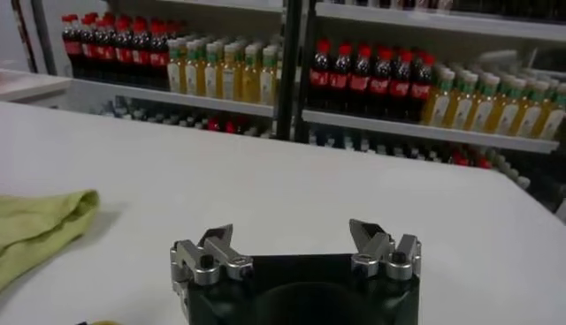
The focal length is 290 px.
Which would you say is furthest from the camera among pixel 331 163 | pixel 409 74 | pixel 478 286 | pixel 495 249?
pixel 409 74

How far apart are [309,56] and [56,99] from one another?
83.4 cm

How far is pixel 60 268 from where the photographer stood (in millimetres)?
285

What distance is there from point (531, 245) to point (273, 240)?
0.346m

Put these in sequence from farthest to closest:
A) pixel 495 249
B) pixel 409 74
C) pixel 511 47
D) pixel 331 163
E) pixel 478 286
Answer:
pixel 511 47 → pixel 409 74 → pixel 331 163 → pixel 495 249 → pixel 478 286

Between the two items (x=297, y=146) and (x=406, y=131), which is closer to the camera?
(x=297, y=146)

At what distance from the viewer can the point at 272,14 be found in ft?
4.129

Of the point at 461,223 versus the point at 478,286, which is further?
the point at 461,223

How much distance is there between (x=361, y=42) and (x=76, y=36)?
1136 millimetres

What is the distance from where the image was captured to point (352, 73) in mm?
1048

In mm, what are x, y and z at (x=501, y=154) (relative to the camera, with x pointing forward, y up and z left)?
(1247, 52, -924)

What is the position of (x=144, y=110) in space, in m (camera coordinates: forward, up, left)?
(1.349, 0.255, 0.654)

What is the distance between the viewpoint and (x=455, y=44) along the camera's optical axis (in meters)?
1.212

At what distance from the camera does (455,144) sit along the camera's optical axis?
4.042 ft

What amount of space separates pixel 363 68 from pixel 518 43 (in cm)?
71.6

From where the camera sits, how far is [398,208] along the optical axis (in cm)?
43.6

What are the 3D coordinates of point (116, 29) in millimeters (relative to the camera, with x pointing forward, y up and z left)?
(1111, 522, 649)

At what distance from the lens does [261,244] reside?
34.3 centimetres

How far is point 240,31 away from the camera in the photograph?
132.0cm

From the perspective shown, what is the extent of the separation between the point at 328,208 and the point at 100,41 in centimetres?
117.3

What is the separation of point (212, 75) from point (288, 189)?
0.804m

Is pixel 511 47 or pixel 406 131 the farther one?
pixel 511 47

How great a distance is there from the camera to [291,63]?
951mm
